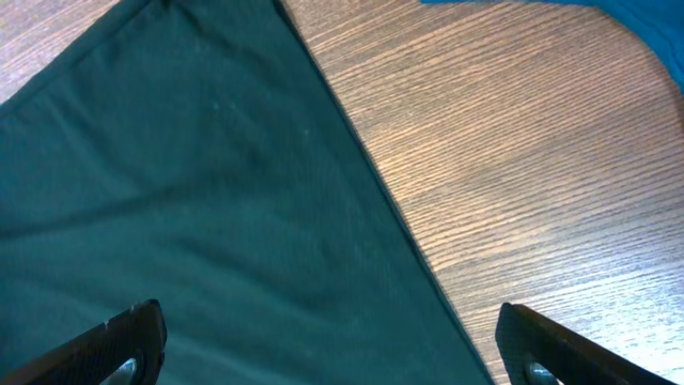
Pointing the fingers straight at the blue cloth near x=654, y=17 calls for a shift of 16.4 centimetres to the right and 7.9 centimetres up.
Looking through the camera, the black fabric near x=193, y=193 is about 25.1 centimetres away.
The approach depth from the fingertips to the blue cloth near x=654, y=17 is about 13.1 centimetres.
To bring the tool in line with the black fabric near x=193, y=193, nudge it left.
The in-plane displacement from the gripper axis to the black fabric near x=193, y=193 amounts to 10.6 centimetres to the left and 3.4 centimetres down.
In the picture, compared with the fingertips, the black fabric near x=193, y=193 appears higher.
